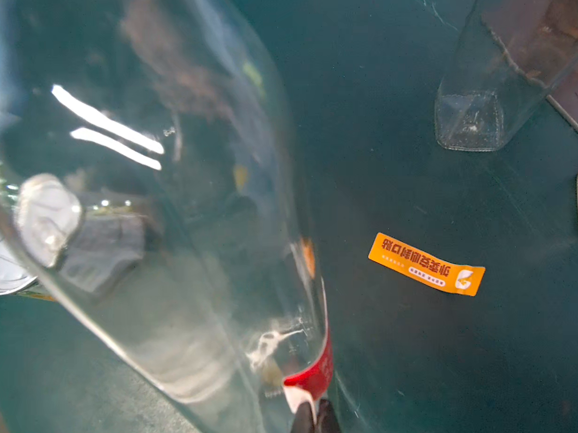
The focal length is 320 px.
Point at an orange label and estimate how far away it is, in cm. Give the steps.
Position in the image: (453, 278)
Endpoints: (371, 248), (479, 284)
Size in pixels = √((479 - 371)² + (284 - 248)²) = 114 px
True size ≈ 8.0 cm
Depth = focal length · true size / size in pixels = 320 · 8.0 / 114 = 22.5 cm
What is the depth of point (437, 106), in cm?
26.3
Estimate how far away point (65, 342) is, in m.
0.239
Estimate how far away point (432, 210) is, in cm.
24.6
